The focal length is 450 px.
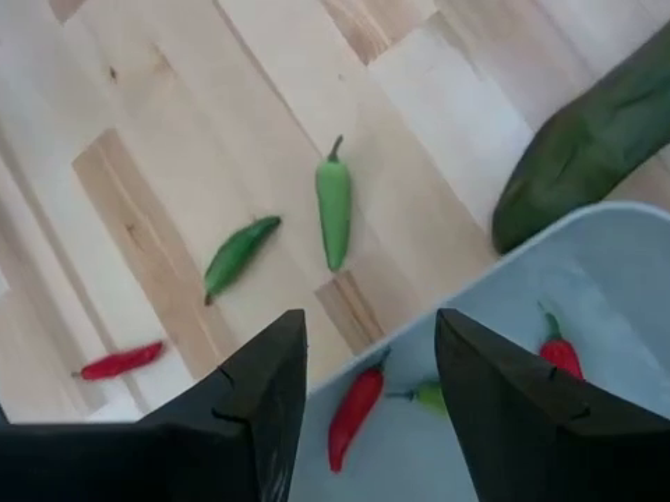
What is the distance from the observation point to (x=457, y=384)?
0.089 m

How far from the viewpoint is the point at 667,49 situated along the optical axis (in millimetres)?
172

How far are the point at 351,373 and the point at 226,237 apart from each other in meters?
0.099

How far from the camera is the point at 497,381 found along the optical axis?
0.073 meters

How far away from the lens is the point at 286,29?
0.784 ft

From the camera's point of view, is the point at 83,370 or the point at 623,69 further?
the point at 83,370

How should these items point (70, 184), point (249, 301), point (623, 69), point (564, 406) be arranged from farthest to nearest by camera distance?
point (70, 184), point (249, 301), point (623, 69), point (564, 406)

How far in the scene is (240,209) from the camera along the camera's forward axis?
24.8 centimetres

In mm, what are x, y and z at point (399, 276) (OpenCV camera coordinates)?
(32, 13, 225)

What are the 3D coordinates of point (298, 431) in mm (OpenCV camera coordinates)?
(-8, 37, 91)

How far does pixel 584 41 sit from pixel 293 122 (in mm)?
139

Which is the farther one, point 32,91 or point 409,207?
point 32,91

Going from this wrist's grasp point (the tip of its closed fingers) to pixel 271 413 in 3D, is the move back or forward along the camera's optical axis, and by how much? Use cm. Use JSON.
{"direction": "back", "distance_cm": 4.2}

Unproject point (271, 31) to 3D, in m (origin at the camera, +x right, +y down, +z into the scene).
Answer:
(-0.034, -0.117, 0.241)

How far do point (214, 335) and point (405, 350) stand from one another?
107 millimetres

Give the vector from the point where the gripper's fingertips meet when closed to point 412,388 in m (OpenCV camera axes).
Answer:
(0.029, 0.048, 0.112)

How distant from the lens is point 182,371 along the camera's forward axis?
26.0 centimetres

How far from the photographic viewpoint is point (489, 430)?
7.7cm

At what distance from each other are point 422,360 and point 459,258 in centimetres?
5.2

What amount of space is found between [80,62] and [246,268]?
168mm

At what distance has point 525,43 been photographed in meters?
0.208

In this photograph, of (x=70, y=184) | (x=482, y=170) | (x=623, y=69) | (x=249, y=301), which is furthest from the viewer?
(x=70, y=184)

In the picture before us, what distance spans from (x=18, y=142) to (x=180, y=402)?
305 mm

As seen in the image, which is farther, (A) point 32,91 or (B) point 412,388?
(A) point 32,91

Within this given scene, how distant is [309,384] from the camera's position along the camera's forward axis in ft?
0.798

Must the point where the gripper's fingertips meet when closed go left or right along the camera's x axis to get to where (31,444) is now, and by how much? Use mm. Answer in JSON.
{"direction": "left", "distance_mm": 33}

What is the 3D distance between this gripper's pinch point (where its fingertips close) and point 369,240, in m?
0.123
